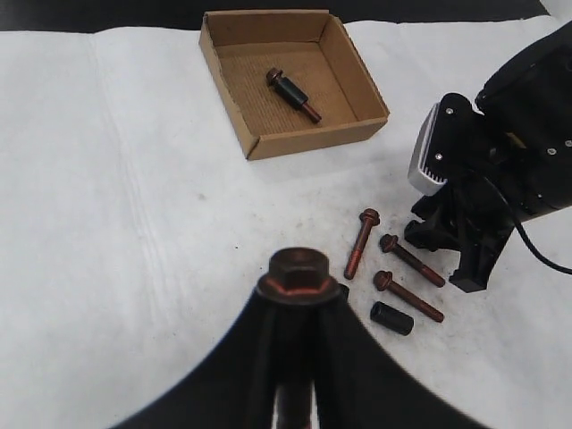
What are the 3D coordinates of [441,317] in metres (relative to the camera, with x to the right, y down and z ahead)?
(0.142, 0.113, 0.409)

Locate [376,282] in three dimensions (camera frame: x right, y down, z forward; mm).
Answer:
(82, 80, 404)

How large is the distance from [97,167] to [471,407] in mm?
380

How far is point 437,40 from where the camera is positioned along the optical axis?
62.8cm

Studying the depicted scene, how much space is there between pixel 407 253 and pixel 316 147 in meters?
0.139

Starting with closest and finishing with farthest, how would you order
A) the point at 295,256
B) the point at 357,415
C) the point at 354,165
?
the point at 357,415, the point at 295,256, the point at 354,165

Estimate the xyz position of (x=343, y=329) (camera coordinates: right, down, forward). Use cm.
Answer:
(1.2, 2.8, 9.1)

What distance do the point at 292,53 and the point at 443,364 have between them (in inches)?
14.24

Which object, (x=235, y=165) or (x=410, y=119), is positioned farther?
(x=410, y=119)

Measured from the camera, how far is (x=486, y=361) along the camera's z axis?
0.414 m

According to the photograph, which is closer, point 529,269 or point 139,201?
point 139,201

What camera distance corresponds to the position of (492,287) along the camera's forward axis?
0.457 m

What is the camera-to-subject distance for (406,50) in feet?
1.946

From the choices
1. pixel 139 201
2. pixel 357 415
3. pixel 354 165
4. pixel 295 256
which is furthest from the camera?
pixel 354 165

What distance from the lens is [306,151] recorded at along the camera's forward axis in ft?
1.495

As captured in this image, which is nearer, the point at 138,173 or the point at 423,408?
the point at 423,408

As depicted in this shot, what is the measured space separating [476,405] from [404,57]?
0.414m

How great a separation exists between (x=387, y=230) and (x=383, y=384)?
15.04 inches

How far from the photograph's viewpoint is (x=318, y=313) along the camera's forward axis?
0.101 metres

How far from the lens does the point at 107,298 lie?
1.071 feet

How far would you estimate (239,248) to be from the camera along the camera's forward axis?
1.244ft

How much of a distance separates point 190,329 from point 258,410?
286 millimetres

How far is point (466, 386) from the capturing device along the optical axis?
394mm
